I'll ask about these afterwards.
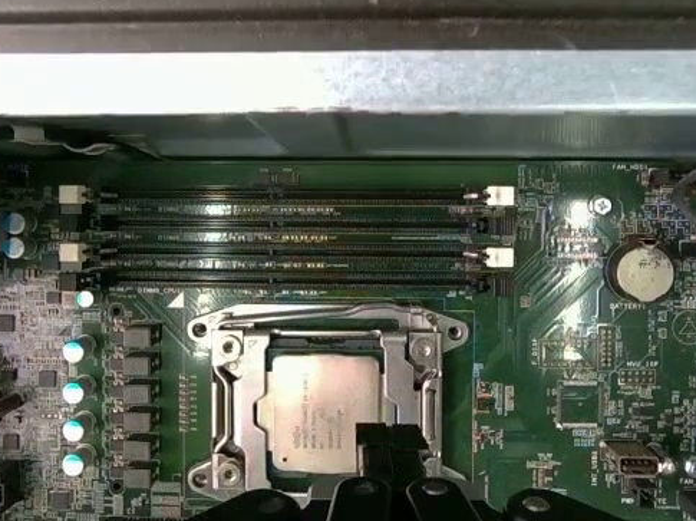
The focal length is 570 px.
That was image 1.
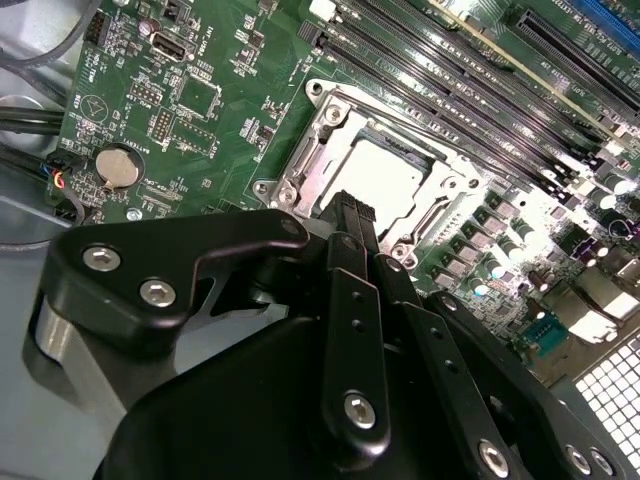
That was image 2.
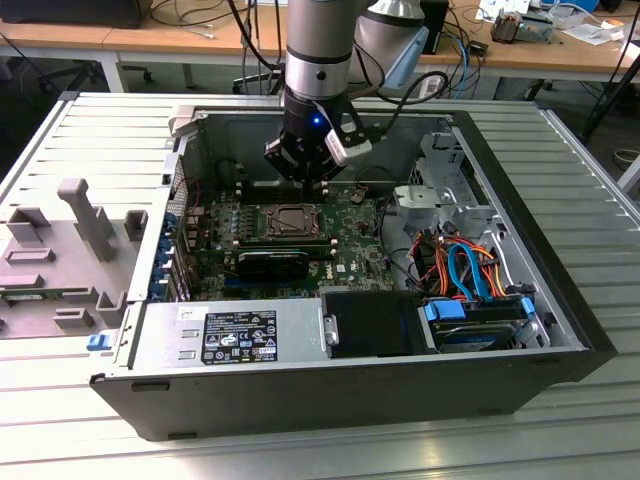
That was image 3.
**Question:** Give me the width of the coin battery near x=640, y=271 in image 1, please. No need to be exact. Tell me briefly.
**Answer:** 0.02 meters

